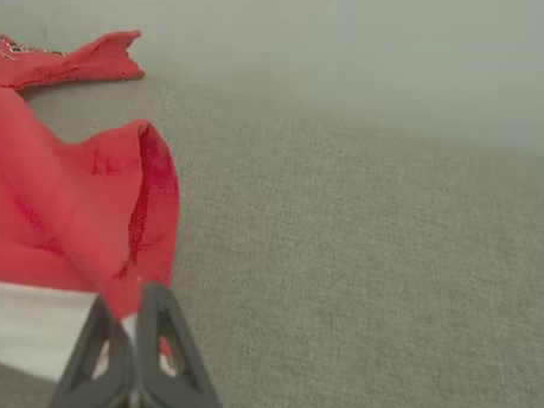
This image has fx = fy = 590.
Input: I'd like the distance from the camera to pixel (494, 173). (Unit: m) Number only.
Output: 0.320
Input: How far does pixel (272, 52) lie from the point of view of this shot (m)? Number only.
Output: 0.458
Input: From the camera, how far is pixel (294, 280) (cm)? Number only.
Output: 23.0
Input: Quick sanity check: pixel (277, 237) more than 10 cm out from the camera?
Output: yes
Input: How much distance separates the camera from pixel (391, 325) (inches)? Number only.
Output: 8.9
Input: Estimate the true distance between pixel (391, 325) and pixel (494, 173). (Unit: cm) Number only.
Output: 12.8
